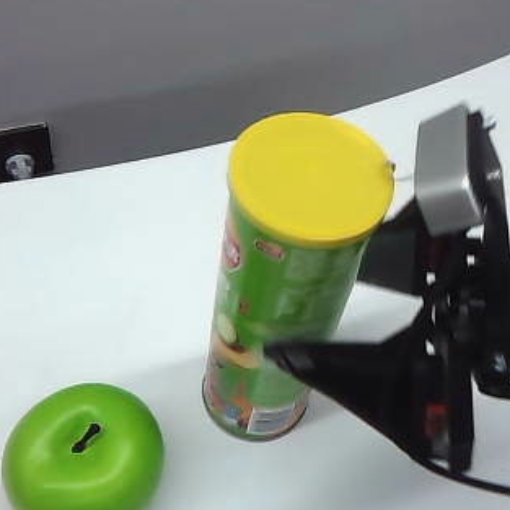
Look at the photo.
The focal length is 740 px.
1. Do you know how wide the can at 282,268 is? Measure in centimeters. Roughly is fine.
6 centimeters
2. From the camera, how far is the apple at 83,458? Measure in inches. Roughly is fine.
14 inches
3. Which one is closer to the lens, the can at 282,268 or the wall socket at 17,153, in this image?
the can
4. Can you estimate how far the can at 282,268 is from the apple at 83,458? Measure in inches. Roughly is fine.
6 inches
